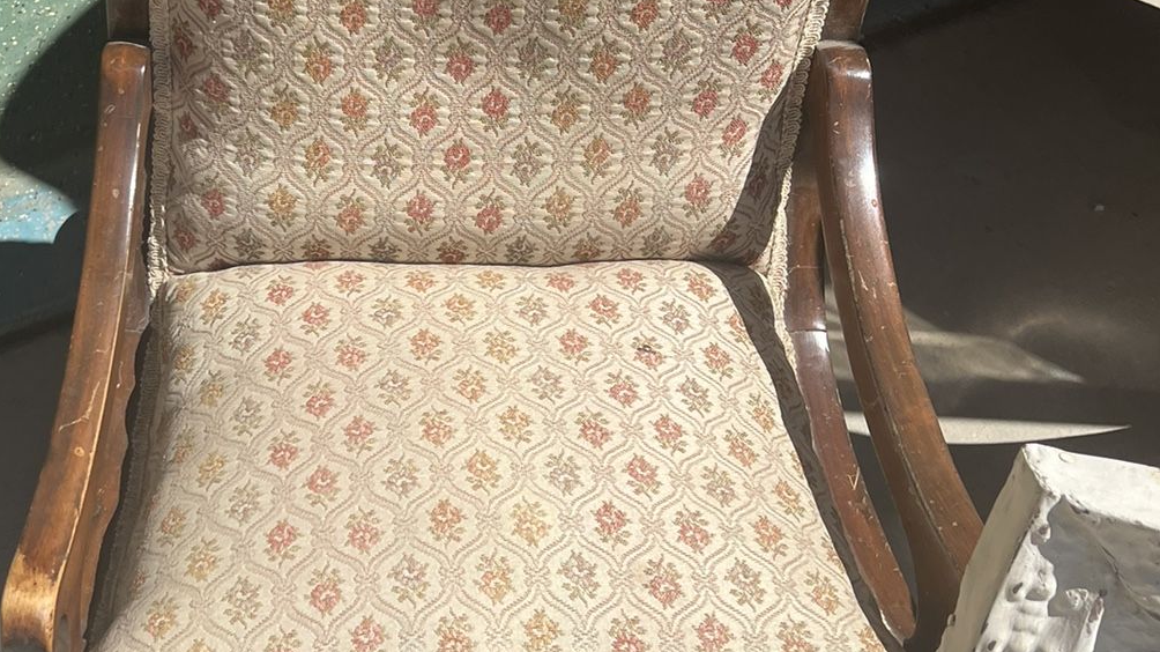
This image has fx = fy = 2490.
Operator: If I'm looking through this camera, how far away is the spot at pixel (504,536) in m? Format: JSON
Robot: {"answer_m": 1.49}
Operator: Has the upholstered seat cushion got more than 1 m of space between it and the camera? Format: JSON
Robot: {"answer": true}
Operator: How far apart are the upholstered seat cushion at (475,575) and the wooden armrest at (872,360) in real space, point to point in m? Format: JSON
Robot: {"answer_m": 0.29}
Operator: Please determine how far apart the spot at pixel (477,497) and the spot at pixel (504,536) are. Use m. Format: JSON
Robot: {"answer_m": 0.03}
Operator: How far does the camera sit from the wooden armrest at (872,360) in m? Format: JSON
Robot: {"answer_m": 1.56}
